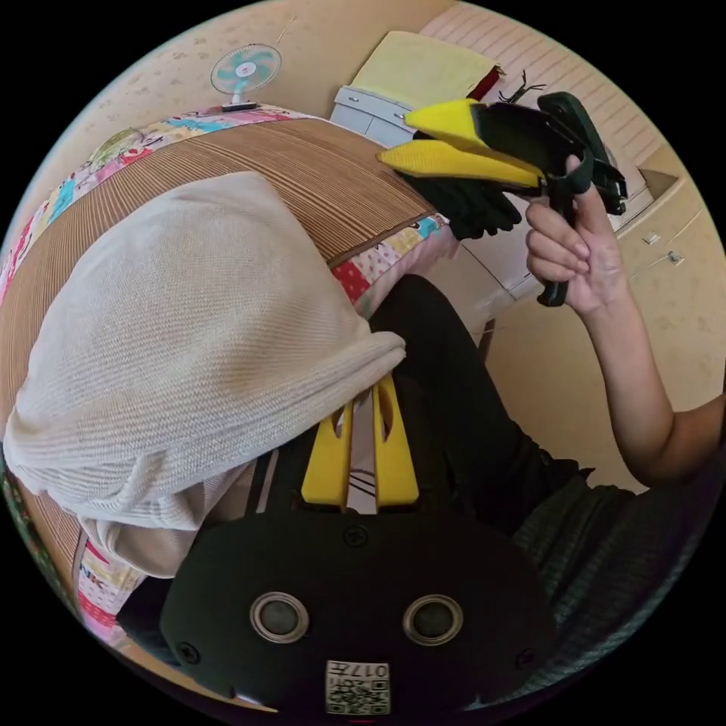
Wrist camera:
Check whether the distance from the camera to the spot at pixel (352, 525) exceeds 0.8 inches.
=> yep
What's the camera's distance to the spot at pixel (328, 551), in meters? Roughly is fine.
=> 0.04 meters.
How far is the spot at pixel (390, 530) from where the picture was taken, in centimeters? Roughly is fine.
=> That's 5 centimeters.
